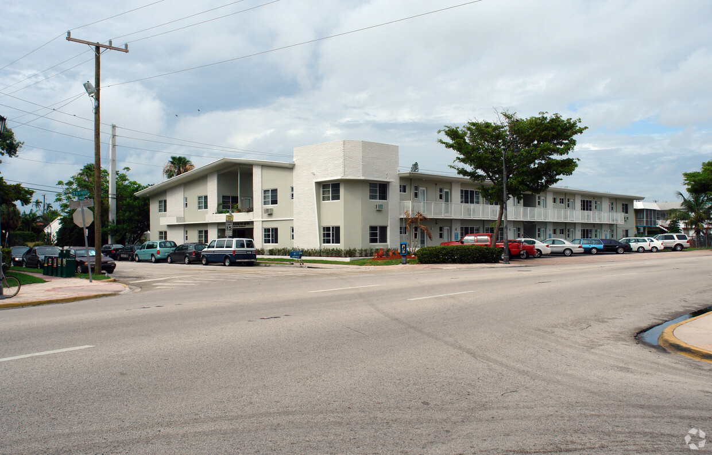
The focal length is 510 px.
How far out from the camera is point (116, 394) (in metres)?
5.18

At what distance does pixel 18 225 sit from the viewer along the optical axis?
202 ft

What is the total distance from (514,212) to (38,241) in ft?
207

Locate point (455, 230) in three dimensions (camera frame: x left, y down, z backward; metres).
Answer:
(-8.15, 0.24, -42.22)

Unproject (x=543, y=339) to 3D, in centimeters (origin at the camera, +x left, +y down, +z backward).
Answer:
(-300, 179, -820)

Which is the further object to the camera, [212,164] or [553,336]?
[212,164]

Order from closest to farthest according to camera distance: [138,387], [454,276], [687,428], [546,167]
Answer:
[687,428], [138,387], [454,276], [546,167]

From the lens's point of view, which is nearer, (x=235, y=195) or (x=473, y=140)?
(x=473, y=140)

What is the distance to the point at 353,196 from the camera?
3534 cm

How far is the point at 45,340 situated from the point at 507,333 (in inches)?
290

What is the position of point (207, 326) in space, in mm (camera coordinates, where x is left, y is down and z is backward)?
(2627, 1748, -9086)

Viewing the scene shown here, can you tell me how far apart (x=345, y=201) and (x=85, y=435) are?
103ft

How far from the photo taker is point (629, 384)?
19.0ft

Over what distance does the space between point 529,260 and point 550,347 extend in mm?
30621

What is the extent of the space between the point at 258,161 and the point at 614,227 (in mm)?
45799

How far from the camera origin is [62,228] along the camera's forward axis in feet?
194

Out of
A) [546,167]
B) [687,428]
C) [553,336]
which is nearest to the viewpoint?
[687,428]

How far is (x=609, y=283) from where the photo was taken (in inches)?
673

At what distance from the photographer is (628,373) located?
6.29 m

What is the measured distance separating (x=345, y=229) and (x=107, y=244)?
84.0 feet

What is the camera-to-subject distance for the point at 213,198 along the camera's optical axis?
142 feet

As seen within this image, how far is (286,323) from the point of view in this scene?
9.22 metres

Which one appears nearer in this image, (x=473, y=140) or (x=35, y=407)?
(x=35, y=407)
